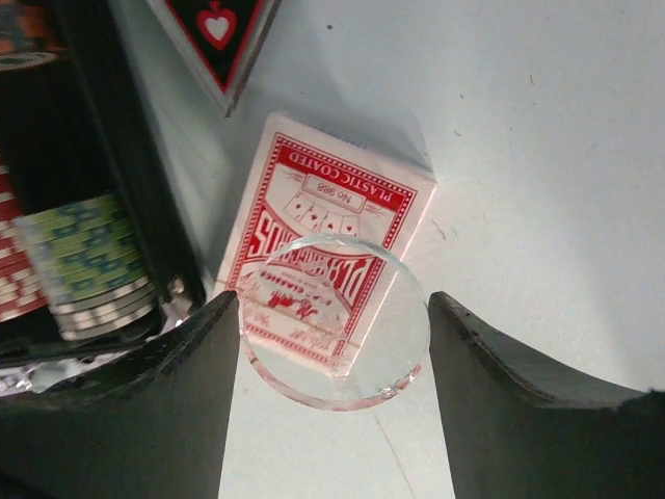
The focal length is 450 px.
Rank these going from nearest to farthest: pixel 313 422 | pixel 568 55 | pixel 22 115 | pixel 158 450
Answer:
1. pixel 158 450
2. pixel 568 55
3. pixel 22 115
4. pixel 313 422

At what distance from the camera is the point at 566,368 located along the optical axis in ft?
0.280

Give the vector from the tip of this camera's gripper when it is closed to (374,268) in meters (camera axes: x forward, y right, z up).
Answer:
(0.006, 0.014, 0.011)

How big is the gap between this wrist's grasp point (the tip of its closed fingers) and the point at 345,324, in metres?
0.011

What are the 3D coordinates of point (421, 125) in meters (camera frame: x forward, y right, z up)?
(0.168, 0.033, 0.047)

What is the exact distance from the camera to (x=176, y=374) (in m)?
0.088

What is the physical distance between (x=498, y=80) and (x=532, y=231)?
5.9 centimetres

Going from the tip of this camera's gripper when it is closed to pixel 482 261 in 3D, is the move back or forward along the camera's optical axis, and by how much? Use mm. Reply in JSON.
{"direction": "forward", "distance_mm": 32}

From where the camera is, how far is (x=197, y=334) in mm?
107

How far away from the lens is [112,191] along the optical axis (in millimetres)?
165

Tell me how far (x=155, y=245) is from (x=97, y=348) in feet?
0.173

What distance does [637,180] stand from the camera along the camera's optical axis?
16.1 centimetres

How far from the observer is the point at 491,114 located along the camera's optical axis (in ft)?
0.533

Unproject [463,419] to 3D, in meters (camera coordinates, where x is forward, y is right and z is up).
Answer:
(0.107, 0.032, -0.041)

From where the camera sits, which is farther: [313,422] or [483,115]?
[313,422]

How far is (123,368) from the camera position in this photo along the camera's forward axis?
8.7cm

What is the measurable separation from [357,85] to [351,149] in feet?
0.090

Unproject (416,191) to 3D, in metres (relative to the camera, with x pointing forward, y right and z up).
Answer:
(0.159, 0.030, 0.020)

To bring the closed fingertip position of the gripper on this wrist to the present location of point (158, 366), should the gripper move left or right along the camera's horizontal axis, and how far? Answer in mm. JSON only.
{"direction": "left", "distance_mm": 35}

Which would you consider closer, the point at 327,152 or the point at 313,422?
the point at 327,152

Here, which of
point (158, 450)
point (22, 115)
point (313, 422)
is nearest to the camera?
point (158, 450)

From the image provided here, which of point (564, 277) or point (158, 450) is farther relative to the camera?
point (564, 277)

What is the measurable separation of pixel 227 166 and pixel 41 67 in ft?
0.262

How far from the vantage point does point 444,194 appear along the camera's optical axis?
175mm

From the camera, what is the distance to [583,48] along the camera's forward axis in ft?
0.494

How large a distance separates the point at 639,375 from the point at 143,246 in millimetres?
207

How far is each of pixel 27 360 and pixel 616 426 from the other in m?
0.220
